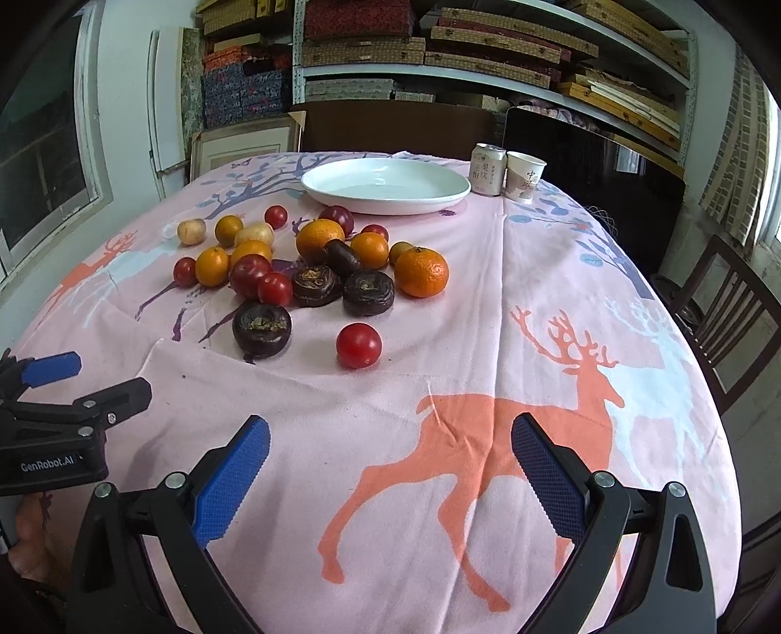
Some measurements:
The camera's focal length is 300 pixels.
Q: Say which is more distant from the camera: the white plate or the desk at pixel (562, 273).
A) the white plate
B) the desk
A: A
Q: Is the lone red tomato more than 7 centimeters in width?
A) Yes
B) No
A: B
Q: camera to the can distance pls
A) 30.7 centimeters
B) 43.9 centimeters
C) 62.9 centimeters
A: B
